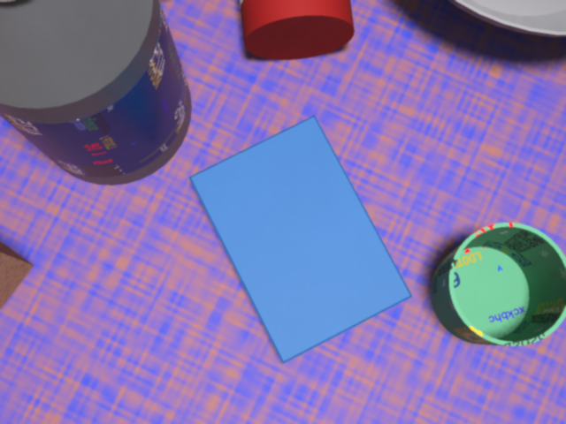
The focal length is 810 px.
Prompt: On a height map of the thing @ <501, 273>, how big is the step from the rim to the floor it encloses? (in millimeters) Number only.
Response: 41

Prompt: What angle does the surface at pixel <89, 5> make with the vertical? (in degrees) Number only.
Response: 34

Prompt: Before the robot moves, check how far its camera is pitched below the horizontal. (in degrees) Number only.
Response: 80

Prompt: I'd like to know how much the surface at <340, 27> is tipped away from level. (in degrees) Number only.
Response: 90

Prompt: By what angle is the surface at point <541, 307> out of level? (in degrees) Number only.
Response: 88

